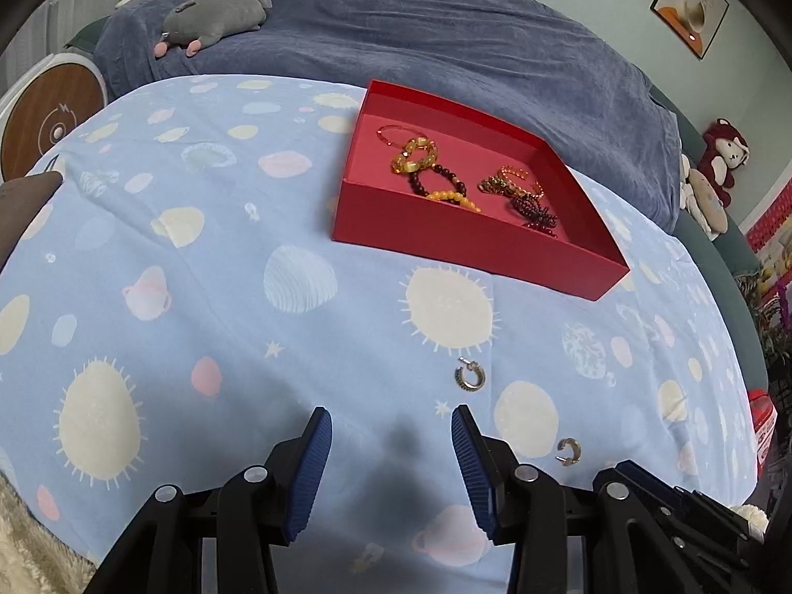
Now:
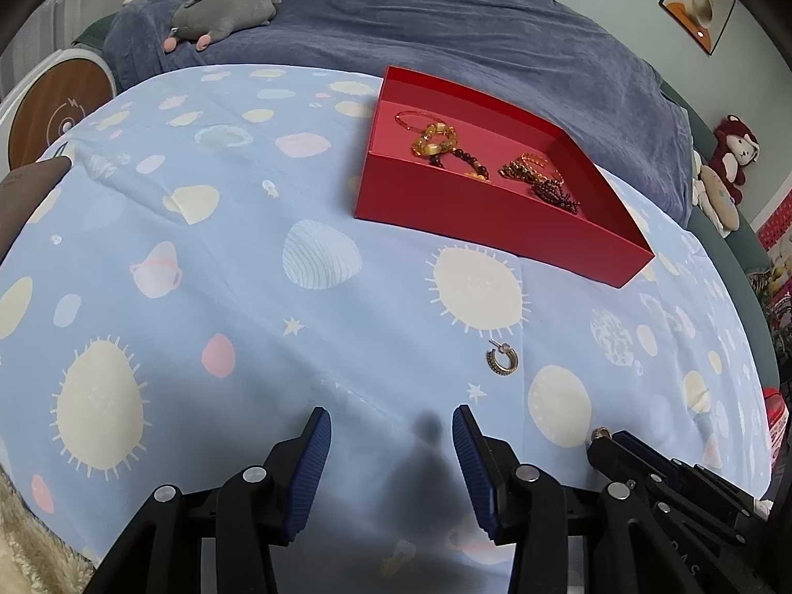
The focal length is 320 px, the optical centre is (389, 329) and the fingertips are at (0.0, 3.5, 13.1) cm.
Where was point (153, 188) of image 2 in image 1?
[141, 210]
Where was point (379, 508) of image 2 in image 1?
[347, 514]
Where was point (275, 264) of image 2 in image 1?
[256, 288]
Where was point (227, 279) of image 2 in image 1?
[212, 304]
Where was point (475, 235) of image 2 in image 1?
[448, 255]
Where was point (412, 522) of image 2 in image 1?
[380, 527]
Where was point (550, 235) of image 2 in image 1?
[524, 254]
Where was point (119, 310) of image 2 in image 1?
[113, 331]
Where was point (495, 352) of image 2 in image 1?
[463, 370]
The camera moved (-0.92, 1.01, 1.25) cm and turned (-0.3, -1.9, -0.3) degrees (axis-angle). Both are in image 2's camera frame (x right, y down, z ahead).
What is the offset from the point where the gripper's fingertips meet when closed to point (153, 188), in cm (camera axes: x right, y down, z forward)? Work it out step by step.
Match in image 1: (141, 210)
Lens distortion: too large to triangulate
Depth by eye ≈ 16.9 cm
Right of the camera ≈ -17.3 cm
Down from the camera ≈ -10.3 cm
Offset = (right, down, depth) - fingertips = (-17.3, -10.3, 16.9) - (0.0, 3.5, 13.1) = (-17.3, -13.8, 3.8) cm
Would closing now pinch that exact spot? no
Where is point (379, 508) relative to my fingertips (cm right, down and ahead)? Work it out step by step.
Match in image 1: (347, 514)
Lens distortion: too large to triangulate
Depth by eye ≈ 11.4 cm
Right of the camera ≈ -0.4 cm
Down from the camera ≈ 7.2 cm
Offset = (right, down, depth) - fingertips = (-0.4, 7.2, 11.4) - (0.0, 3.5, 13.1) = (-0.4, 3.7, -1.7) cm
Would closing now pinch that exact spot? no
